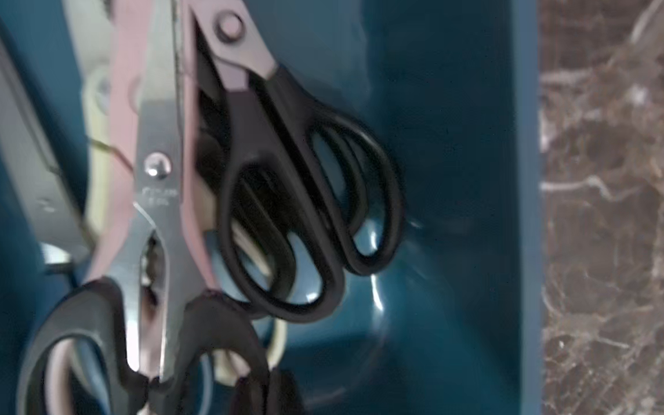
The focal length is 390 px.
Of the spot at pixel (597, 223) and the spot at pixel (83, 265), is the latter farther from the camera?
no
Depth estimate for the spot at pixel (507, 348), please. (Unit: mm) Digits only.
121
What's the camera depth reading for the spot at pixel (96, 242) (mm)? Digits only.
124
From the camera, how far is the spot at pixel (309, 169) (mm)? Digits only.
127
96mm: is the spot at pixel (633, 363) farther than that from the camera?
yes
